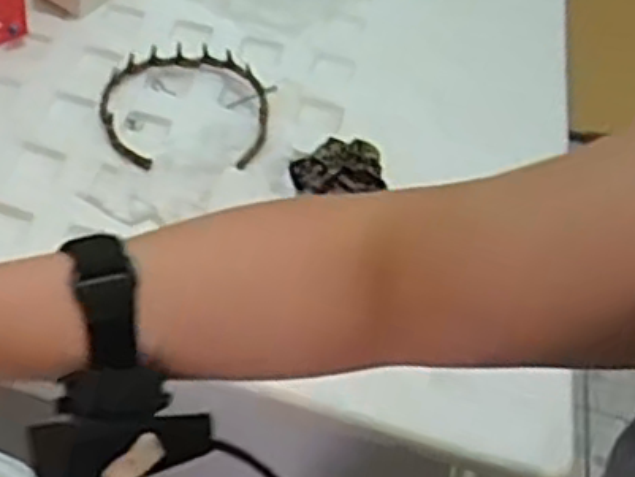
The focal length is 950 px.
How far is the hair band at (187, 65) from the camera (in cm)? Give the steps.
Endpoints: (98, 108), (269, 108)
Physical size: about 14.8 cm
Size in pixels = 269 - 98 = 171 px
Distance from the camera = focal length * physical size / size in pixels = 950 * 14.8 / 171 = 82.2 cm
